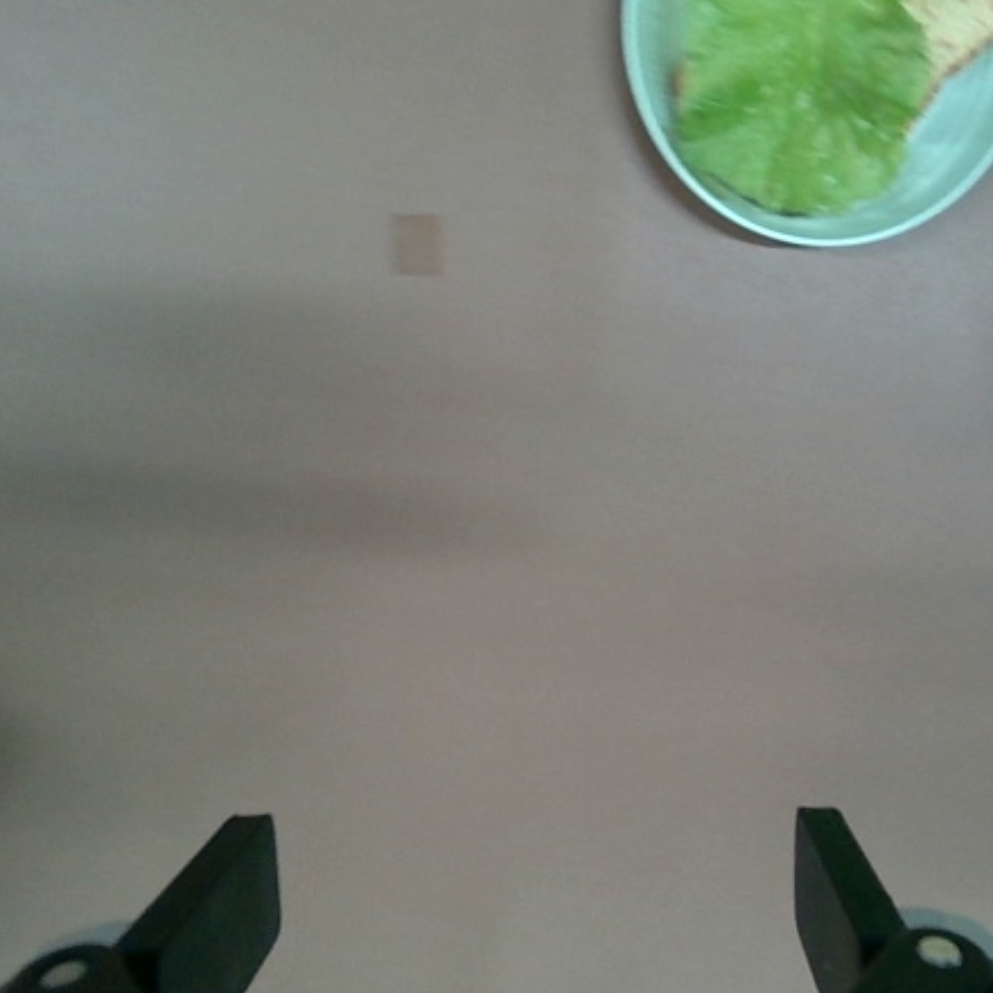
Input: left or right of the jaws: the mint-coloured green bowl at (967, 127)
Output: right
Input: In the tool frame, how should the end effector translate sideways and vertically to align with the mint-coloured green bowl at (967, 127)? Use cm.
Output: 19.4cm right, 22.1cm up.
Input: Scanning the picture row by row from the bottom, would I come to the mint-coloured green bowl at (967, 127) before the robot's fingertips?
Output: No.
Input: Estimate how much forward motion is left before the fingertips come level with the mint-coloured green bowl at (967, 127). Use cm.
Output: Approx. 28.7cm.
